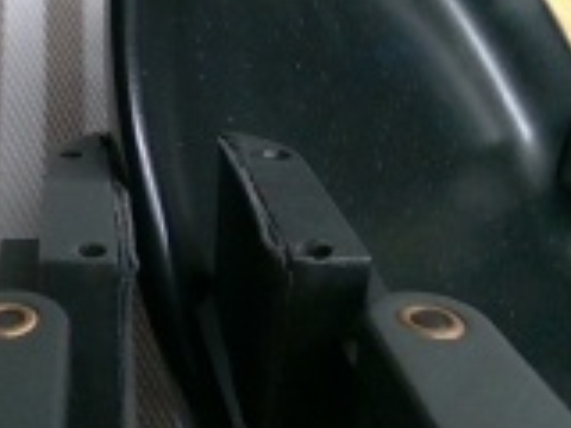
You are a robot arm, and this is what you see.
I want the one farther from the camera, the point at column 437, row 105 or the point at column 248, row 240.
The point at column 437, row 105.

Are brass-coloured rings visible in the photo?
Yes, they are.

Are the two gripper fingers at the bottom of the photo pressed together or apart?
They are apart.

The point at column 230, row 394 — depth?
~3.5 inches.

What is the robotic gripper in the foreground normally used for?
It is normally used for grasping and holding objects.

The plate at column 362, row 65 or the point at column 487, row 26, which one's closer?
The plate at column 362, row 65.

